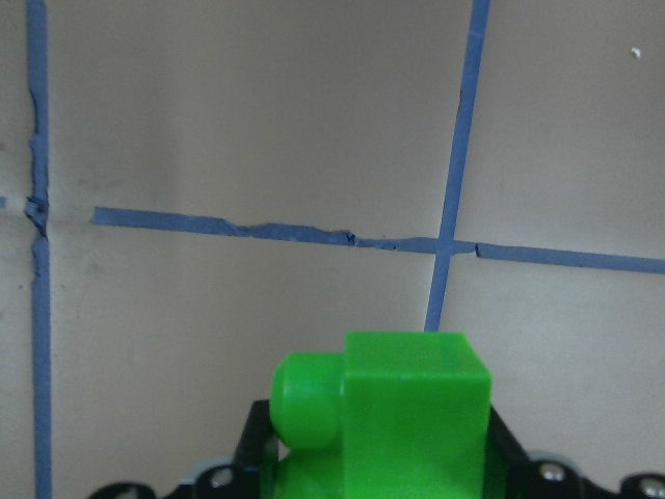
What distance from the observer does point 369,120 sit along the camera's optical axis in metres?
0.299

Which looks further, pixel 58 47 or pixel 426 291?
pixel 426 291

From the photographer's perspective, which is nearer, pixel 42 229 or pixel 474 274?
pixel 42 229

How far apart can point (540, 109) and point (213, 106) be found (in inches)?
8.20

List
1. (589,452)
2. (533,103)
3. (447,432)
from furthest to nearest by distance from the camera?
(589,452) > (533,103) > (447,432)

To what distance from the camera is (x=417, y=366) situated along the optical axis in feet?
0.408

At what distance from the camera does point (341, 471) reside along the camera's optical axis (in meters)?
0.130

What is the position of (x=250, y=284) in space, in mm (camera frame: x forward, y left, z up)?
(311, 57, -25)

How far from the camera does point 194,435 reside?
0.329 metres

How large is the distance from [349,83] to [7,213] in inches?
8.49

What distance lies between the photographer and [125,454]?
0.325m

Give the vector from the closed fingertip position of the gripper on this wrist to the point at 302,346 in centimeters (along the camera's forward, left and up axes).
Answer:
(16.6, 3.5, -0.8)

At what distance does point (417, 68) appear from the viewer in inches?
11.64

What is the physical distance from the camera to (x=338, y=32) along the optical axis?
0.932 feet

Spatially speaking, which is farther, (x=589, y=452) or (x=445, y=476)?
(x=589, y=452)

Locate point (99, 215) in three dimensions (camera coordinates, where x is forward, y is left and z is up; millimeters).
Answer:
(287, 143, 18)

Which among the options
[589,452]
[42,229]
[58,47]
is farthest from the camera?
[589,452]

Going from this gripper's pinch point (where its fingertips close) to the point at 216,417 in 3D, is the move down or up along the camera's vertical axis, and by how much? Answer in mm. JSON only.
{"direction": "down", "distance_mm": 57}

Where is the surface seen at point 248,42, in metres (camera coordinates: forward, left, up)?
(0.278, 0.052, 0.118)

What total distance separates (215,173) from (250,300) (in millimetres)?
85

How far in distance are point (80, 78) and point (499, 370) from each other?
0.334 meters

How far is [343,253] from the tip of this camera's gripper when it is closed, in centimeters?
16.6

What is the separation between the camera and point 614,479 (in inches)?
15.55

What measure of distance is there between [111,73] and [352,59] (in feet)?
0.455

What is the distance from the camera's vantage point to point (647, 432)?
1.277ft

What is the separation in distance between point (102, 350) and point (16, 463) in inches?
3.91

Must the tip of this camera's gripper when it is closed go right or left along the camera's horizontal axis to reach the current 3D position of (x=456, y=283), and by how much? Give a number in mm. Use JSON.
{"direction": "right", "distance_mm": 71}
